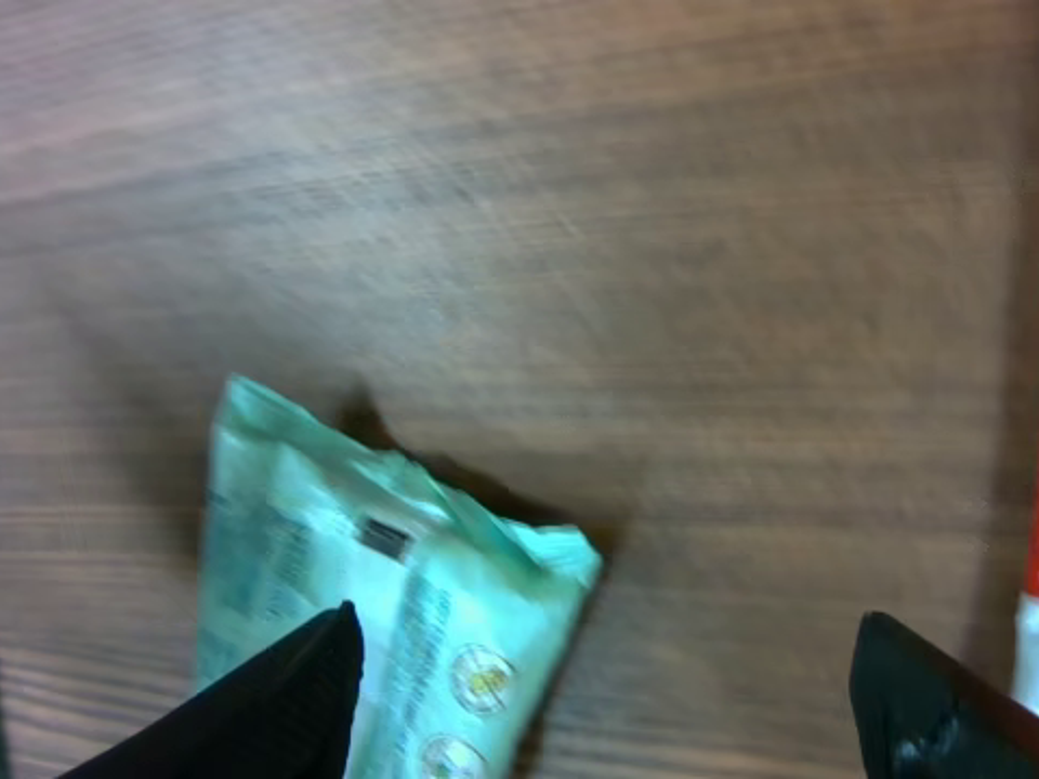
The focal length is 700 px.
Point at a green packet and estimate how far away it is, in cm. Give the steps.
Pixel: (336, 522)
Endpoints: (206, 537), (543, 691)
Size in the image = sqrt((543 - 206)**2 + (691 - 537)**2) = 371 px
Actual size ~ 7.4 cm
Distance = focal length * actual size / size in the image = 700 * 7.4 / 371 = 14.0 cm
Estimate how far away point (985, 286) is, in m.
0.116
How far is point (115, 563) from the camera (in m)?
0.181
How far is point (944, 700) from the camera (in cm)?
7.0
